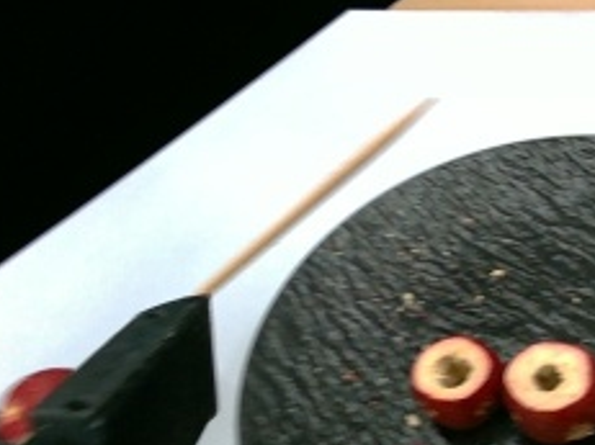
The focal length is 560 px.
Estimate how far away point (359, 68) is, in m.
0.465
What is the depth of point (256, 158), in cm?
42.3
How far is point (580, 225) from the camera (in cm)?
22.5
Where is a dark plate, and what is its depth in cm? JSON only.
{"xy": [521, 248], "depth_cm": 23.1}
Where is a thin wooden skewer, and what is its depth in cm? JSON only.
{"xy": [385, 137], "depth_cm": 36.8}
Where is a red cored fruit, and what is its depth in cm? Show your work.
Location: (555, 379)
Endpoints: (556, 343), (556, 443)
Size in pixels = 443 - 343 = 100 px
Physical size: about 3.0 cm
Depth = focal length * physical size / size in pixels = 560 * 3.0 / 100 = 16.8 cm
